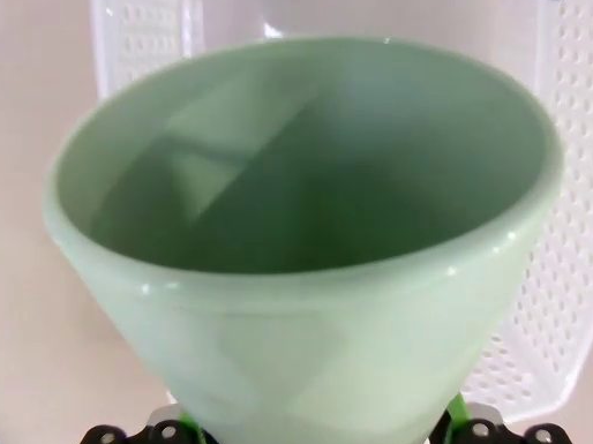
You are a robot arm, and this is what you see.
<question>At what distance from the camera does pixel (44, 324) appear? Roughly is fine.</question>
<answer>Approximately 24 cm.</answer>
<question>In this picture, how far from the camera is pixel (58, 38)? Roughly is fine.</question>
<answer>Approximately 19 cm.</answer>
<question>Which one is deeper in the image, pixel (542, 77) or pixel (225, 66)?</question>
<answer>Pixel (542, 77).</answer>
<question>Can you tell me whether pixel (526, 350) or pixel (300, 159) is closer to the camera?</question>
<answer>Pixel (300, 159).</answer>
<question>What distance separates pixel (485, 374) from the camera? Roughly is fine.</question>
<answer>Approximately 22 cm.</answer>
